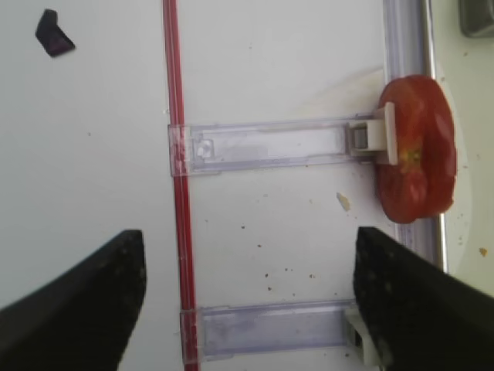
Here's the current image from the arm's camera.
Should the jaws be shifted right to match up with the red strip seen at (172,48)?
no
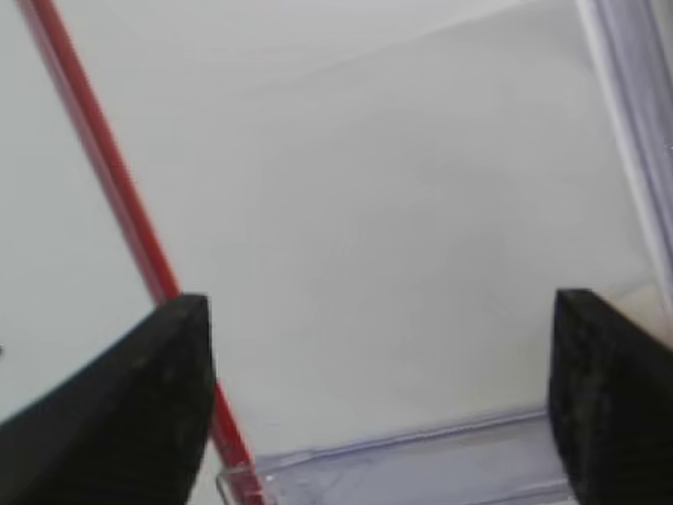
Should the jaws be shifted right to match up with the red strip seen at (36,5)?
no
